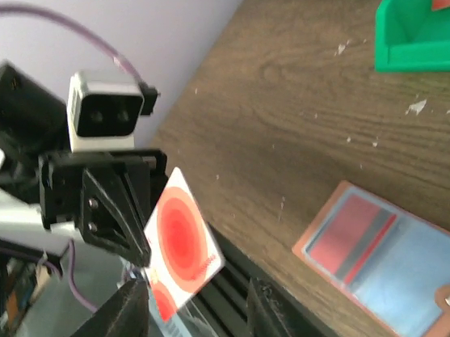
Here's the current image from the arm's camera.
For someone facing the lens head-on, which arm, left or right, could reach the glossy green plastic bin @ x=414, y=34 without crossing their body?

left

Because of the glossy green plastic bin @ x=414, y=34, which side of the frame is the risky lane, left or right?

right

